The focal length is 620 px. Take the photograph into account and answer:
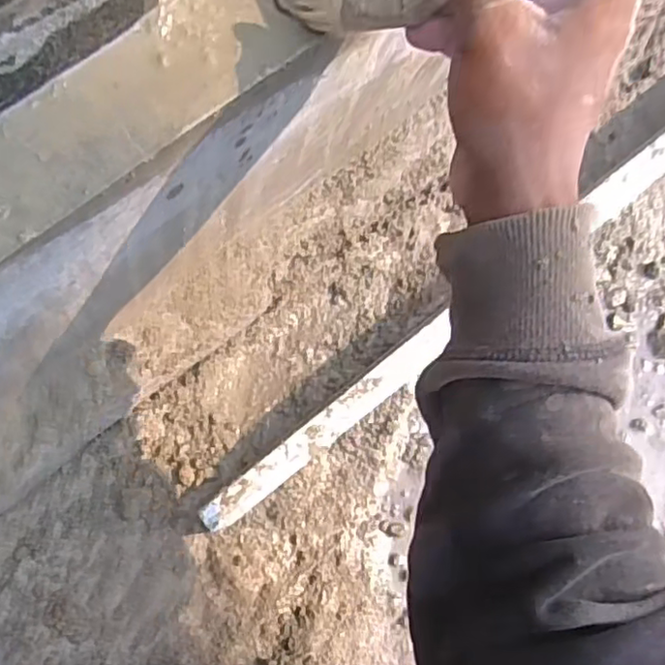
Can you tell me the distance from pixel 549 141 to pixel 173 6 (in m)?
0.199

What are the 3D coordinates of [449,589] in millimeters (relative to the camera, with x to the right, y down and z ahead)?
(60, 134, 317)

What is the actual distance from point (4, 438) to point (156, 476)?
133 mm

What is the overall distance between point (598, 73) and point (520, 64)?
3.7 cm

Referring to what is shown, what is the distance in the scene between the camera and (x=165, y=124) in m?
0.333

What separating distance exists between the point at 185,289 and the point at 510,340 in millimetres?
294

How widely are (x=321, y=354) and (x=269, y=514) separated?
0.156 meters

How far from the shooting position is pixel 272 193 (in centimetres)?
51.3

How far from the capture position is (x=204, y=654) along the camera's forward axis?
0.492 metres

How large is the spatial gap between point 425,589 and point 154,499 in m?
0.277

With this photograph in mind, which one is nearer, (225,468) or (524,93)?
(524,93)

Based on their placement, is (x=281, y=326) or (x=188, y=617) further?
(x=281, y=326)

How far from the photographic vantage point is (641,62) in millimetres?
718

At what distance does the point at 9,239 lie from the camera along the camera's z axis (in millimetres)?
296

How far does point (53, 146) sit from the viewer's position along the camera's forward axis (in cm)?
31.5

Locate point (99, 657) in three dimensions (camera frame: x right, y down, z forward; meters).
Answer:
(-0.199, 0.277, 0.469)

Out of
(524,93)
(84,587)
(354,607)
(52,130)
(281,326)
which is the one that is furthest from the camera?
(281,326)

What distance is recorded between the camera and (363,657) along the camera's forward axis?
0.523 m

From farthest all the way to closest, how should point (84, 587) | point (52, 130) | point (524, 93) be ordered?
point (84, 587), point (52, 130), point (524, 93)

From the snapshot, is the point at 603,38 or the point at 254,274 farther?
the point at 254,274

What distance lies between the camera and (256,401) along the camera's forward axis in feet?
1.870

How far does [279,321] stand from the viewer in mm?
589

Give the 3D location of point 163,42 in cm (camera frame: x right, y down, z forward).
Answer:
(-9.0, -14.3, 34.5)
